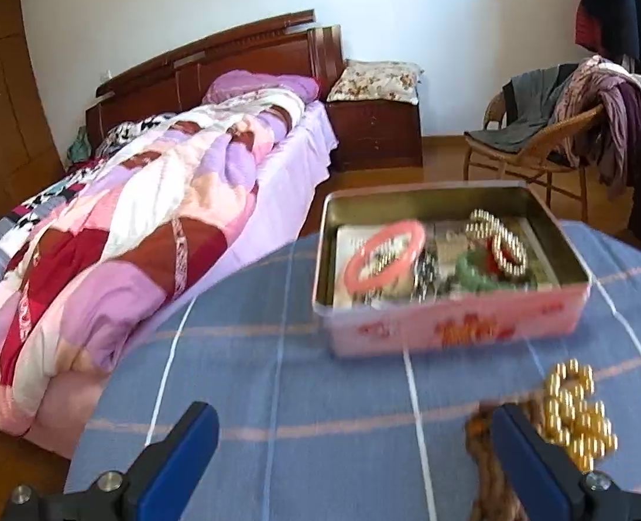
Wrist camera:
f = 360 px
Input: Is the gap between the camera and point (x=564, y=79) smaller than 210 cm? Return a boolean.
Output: true
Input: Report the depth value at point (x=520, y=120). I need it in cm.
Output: approximately 121.5 cm
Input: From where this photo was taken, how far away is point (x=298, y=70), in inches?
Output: approximately 76.9 in
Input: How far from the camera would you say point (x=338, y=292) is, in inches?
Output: approximately 11.5 in
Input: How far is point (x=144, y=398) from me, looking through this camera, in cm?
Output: approximately 23.5 cm
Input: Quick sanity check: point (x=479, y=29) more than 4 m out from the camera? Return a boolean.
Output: false
